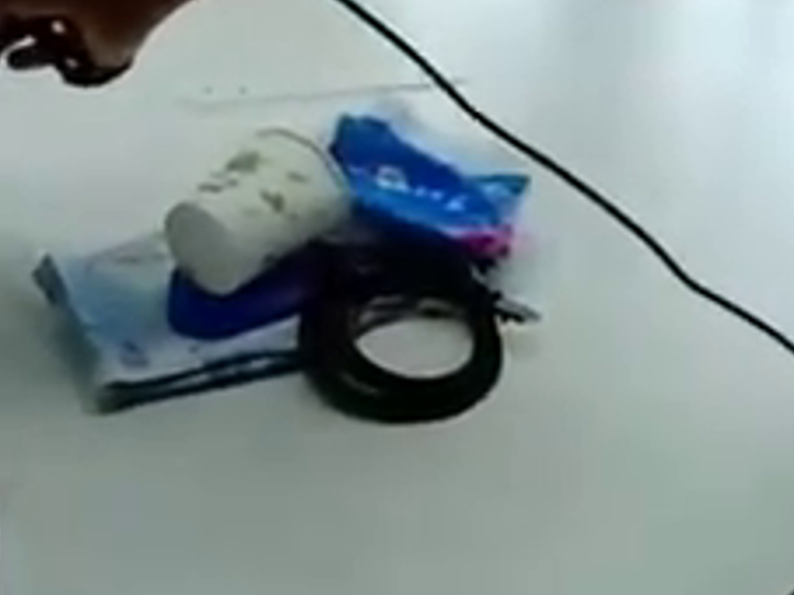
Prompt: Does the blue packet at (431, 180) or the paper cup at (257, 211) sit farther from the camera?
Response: The blue packet.

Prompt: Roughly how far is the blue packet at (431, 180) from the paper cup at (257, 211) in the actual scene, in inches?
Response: 5.4 inches.

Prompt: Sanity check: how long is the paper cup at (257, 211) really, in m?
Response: 0.100 meters.

